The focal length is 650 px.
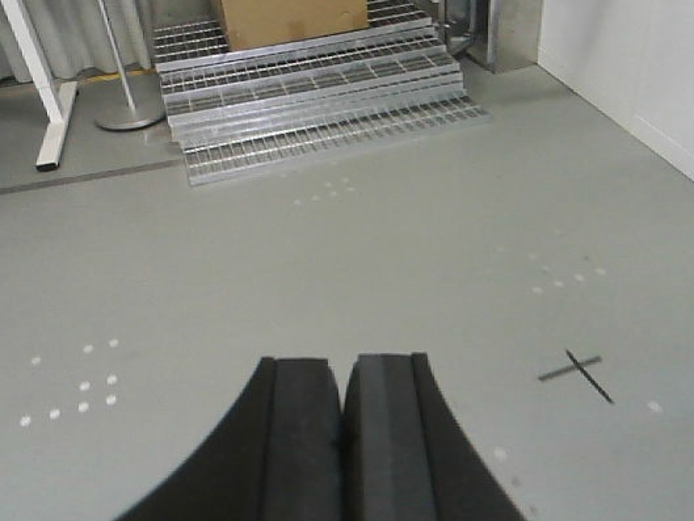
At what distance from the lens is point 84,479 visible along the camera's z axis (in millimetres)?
1164

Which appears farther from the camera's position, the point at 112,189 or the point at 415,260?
the point at 112,189

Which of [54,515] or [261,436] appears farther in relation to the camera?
[54,515]

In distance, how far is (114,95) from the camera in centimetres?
246.3

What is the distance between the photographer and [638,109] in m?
1.909

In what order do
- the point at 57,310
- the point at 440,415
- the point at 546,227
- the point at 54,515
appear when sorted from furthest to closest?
the point at 546,227, the point at 57,310, the point at 54,515, the point at 440,415

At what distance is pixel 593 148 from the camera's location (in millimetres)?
1917

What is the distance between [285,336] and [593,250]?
2.492 feet

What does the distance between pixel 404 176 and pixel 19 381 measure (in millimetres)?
1111

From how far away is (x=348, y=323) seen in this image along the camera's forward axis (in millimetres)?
1417

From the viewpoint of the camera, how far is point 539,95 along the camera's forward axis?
2225 mm

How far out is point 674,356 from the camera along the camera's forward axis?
1.281m

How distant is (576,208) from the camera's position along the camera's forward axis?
5.538ft

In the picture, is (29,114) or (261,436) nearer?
(261,436)

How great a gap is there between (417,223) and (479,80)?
0.919 m

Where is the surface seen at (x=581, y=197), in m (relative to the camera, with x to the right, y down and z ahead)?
(0.623, -0.168, 1.724)

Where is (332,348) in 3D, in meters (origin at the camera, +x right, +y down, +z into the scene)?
(-0.031, 0.184, 1.359)

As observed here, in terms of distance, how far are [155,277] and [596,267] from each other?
1049 mm

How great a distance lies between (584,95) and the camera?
216.8 centimetres

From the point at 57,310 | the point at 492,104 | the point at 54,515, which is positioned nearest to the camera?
the point at 54,515

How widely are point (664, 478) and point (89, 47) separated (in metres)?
2.471

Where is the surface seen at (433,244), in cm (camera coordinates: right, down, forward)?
(21.6, -4.0, 161.6)

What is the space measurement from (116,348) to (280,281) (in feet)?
1.286
